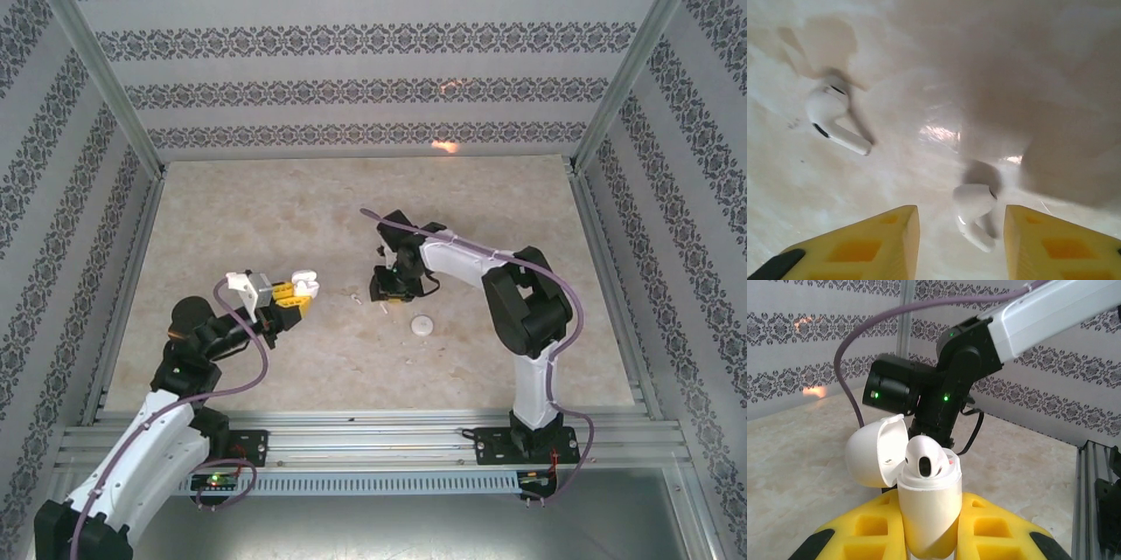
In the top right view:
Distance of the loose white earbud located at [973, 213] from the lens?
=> 10.1 cm.
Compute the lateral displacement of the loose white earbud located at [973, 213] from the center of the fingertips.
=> Right by 0.4 cm.
